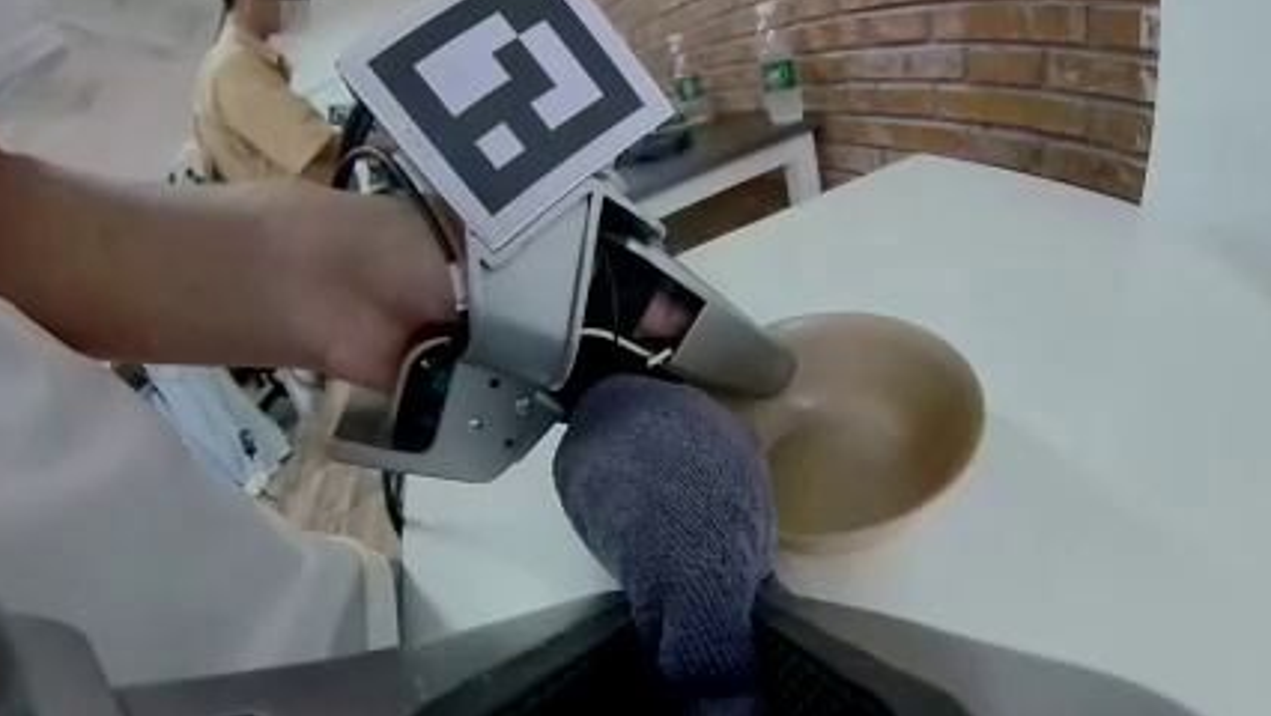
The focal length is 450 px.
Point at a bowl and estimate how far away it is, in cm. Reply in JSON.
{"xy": [878, 419], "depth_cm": 19.9}
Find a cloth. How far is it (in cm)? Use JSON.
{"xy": [660, 478], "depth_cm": 10.0}
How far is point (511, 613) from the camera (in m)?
0.18
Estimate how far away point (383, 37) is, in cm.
8.1
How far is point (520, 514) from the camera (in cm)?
22.9
